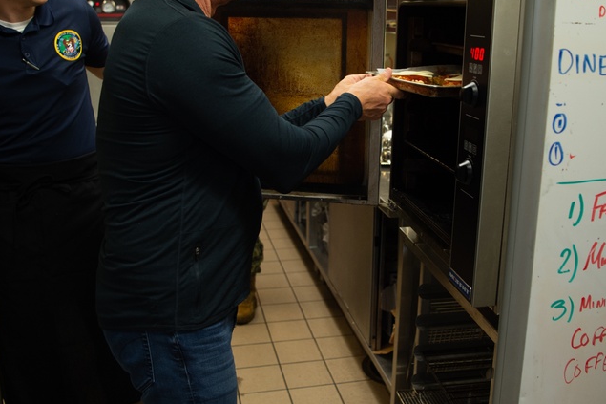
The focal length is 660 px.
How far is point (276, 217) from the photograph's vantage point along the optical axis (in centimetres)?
510

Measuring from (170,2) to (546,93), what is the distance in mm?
745

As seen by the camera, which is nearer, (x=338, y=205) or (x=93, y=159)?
(x=93, y=159)

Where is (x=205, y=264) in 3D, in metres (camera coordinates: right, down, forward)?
(-0.20, 0.13, 1.38)

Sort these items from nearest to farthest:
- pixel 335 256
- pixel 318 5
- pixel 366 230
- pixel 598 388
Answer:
pixel 598 388
pixel 318 5
pixel 366 230
pixel 335 256

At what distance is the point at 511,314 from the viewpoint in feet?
4.40

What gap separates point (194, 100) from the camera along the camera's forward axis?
121 centimetres

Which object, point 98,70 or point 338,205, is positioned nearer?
point 98,70

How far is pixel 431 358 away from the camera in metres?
2.11

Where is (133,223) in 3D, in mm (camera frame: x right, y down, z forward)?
(-347, 42, 1367)

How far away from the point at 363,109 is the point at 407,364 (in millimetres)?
1037

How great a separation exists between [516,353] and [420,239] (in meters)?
0.52

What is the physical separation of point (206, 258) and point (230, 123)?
0.31 meters

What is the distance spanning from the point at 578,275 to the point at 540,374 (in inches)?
8.9

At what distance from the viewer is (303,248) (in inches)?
172

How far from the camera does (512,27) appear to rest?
125 cm

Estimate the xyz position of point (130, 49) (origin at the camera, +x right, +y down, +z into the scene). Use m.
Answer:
(-0.33, -0.29, 1.26)

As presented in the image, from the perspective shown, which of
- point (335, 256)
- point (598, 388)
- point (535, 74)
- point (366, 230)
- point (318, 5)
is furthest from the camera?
point (335, 256)

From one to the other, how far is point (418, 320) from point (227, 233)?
86 cm

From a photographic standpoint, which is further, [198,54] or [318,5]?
[318,5]

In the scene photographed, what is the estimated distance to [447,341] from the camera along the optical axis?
83.7 inches

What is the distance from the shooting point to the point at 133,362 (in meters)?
1.44

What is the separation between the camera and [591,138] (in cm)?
124
